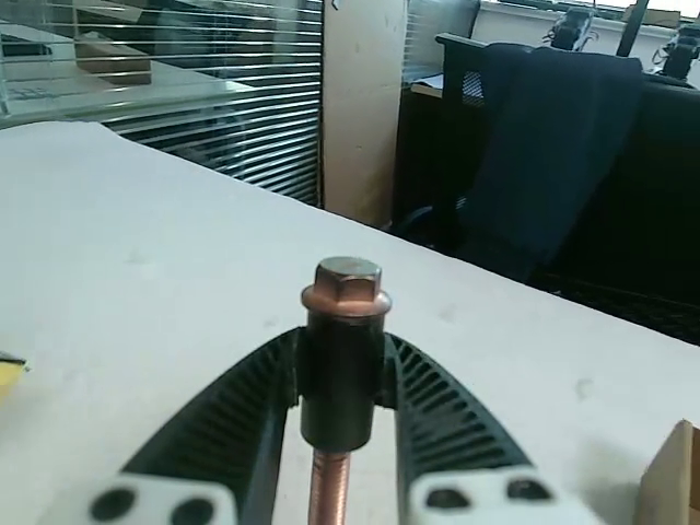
Between the surface at (21,386) and the sleeve at (340,386), the nearer to the camera turns out to be the sleeve at (340,386).
Looking at the surface at (663,200) and the surface at (72,67), the one further back is the surface at (72,67).
Comparing the surface at (358,504) with the surface at (613,363), the nearer to the camera is the surface at (358,504).
Behind the surface at (454,261), at a greater camera distance, sits the surface at (439,167), by 19.8 centimeters.
A straight line from the surface at (454,261) to the sleeve at (340,386) would be 37.3 centimeters long.
